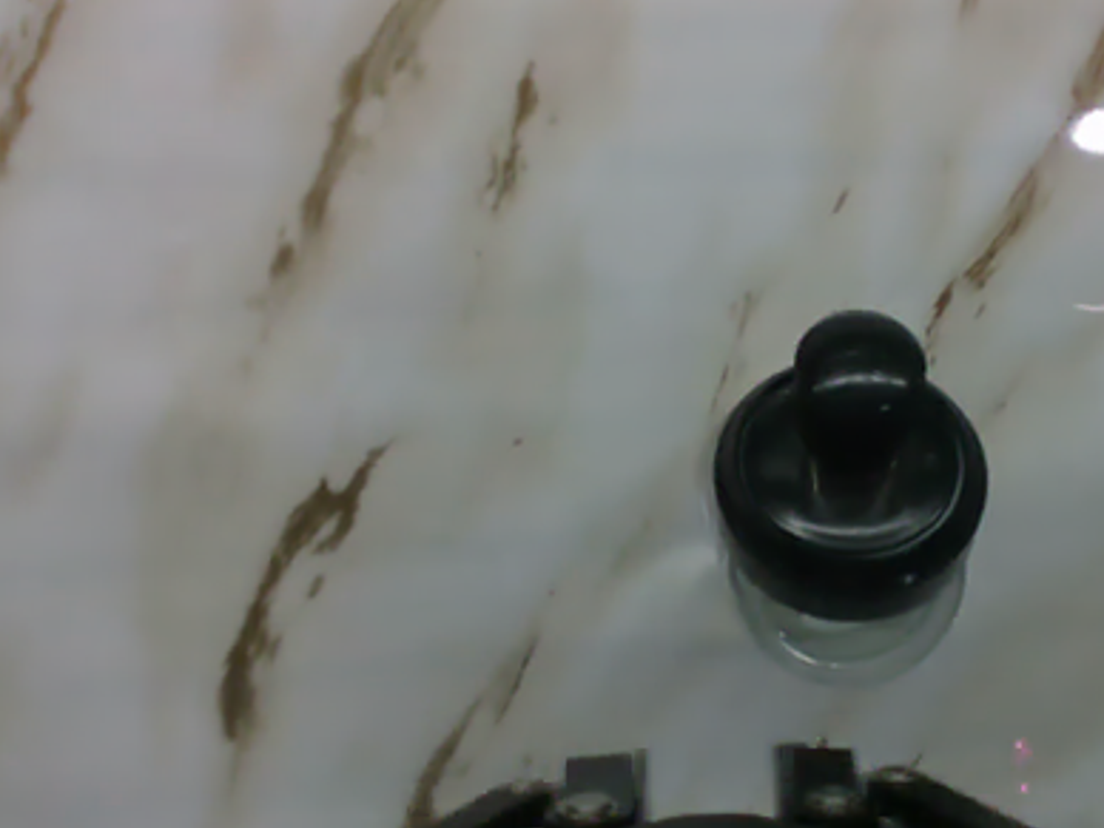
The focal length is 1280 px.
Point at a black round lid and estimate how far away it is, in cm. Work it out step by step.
Position in the image: (849, 459)
Opposite edges: (758, 388), (949, 571)
Apparent span = √((949 - 758)² + (571 - 388)²) = 265 px
Physical span ≈ 6.2 cm
Distance = focal length · physical span / apparent span = 1280 · 6.2 / 265 = 29.9 cm
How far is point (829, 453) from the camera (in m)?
0.282
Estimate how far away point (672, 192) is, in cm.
39.7
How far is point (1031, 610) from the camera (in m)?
0.439
